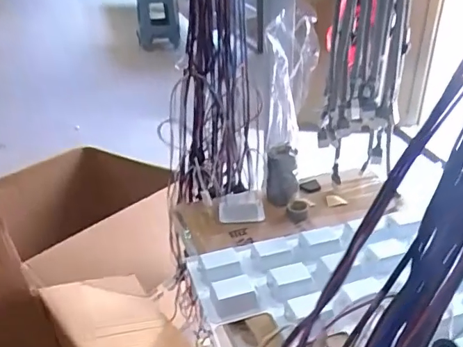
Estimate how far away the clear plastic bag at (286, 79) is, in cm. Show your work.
Edges: (295, 3), (295, 147)
Physical span ≈ 25.3 cm
Span in pixels = 147 − 3 = 144 px
Focal length ≈ 470 px
Distance = focal length × physical span / span in pixels = 470 × 25.3 / 144 = 82.6 cm
